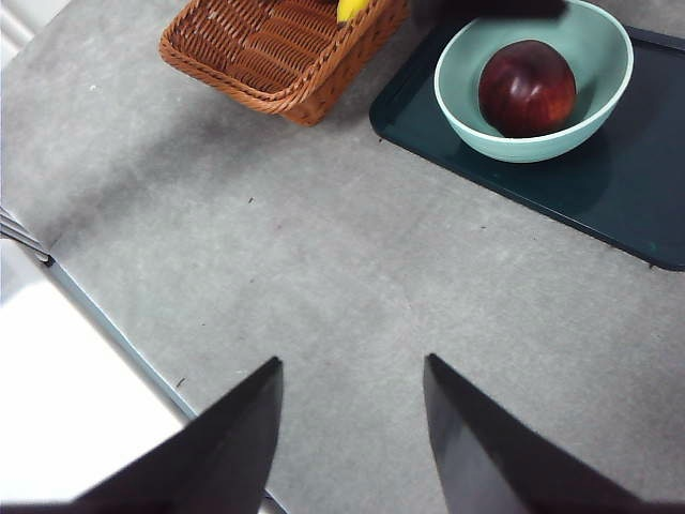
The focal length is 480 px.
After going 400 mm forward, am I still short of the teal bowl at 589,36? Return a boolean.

false

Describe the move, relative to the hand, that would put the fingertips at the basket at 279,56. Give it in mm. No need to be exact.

left by 69 mm, then up by 82 mm, then forward by 401 mm

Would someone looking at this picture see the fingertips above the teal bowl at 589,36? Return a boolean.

false

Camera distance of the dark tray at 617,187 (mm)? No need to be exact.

roughly 315 mm

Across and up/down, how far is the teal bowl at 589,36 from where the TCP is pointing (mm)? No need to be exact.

right by 154 mm, then up by 91 mm

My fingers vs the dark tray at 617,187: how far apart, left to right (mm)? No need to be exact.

right by 172 mm

